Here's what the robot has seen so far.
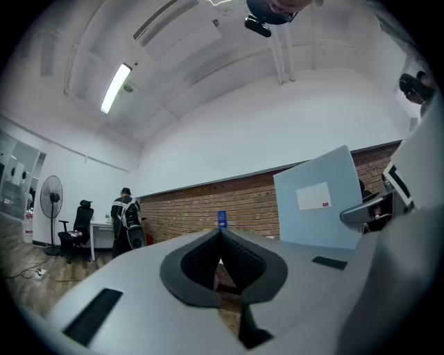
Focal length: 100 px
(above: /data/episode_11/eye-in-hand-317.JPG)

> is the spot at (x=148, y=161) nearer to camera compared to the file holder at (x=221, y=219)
no
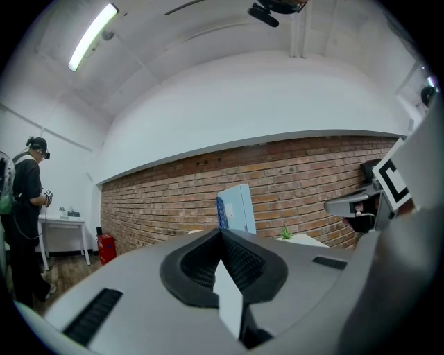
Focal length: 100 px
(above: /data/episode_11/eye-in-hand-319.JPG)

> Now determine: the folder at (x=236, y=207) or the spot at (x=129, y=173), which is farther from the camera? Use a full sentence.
Of the folder at (x=236, y=207) and the spot at (x=129, y=173), the one farther from the camera is the spot at (x=129, y=173).
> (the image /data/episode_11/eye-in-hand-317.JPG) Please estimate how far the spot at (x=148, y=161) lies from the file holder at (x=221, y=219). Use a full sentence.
The distance from the spot at (x=148, y=161) to the file holder at (x=221, y=219) is 2.44 metres.
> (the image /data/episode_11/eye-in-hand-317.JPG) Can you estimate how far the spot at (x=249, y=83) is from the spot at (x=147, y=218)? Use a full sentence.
The 3D distance between the spot at (x=147, y=218) and the spot at (x=249, y=83) comes to 3.48 metres.
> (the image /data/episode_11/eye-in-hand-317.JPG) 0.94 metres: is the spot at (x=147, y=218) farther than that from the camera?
yes
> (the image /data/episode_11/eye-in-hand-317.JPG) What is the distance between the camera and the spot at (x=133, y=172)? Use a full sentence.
The estimated depth of the spot at (x=133, y=172) from the camera is 2.56 metres.
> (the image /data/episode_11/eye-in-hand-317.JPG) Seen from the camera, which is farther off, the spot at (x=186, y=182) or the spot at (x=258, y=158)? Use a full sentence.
Of the spot at (x=186, y=182) and the spot at (x=258, y=158), the camera is farther from the spot at (x=186, y=182).
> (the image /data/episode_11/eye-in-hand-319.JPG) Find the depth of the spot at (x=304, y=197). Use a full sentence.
The spot at (x=304, y=197) appears at a camera distance of 0.61 metres.
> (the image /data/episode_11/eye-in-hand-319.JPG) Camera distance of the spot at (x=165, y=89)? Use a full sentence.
The spot at (x=165, y=89) lies at roughly 1.19 metres from the camera.
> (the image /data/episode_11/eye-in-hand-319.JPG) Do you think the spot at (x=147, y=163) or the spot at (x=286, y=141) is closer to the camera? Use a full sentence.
Of the spot at (x=147, y=163) and the spot at (x=286, y=141), the one in front from the camera's view is the spot at (x=286, y=141).
